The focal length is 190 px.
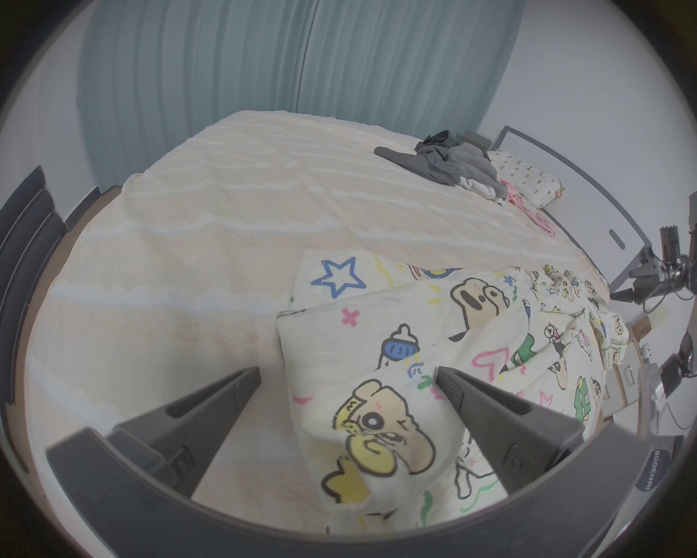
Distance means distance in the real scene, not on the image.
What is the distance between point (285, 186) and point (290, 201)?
1.40 inches

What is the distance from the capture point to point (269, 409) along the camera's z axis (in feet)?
0.232

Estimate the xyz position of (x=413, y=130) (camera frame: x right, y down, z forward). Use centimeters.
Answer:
(55.3, -125.6, 127.9)

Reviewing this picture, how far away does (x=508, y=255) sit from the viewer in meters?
0.237

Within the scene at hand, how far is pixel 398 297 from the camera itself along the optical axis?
4.13 inches

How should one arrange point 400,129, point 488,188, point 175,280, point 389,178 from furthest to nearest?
point 400,129
point 488,188
point 389,178
point 175,280

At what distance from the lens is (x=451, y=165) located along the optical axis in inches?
14.46

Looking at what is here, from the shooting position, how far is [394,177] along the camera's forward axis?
1.026 ft

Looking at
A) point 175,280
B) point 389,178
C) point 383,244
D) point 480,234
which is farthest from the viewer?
point 389,178

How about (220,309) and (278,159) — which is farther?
(278,159)

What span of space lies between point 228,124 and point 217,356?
761 millimetres

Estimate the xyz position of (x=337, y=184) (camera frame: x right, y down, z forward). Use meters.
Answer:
(-0.013, -0.126, 0.235)

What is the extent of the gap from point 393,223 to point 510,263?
192 millimetres

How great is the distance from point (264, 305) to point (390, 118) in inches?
66.38

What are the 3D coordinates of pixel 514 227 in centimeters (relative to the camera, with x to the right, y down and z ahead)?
(40.1, -12.5, 35.0)

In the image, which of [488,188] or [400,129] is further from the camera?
[400,129]

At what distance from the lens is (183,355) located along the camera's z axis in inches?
2.90

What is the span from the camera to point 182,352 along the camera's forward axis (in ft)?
0.244

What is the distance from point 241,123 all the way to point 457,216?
70.3 centimetres

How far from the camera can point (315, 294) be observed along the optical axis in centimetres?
10.3

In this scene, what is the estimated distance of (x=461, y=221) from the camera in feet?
0.846

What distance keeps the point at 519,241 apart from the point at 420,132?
1585mm
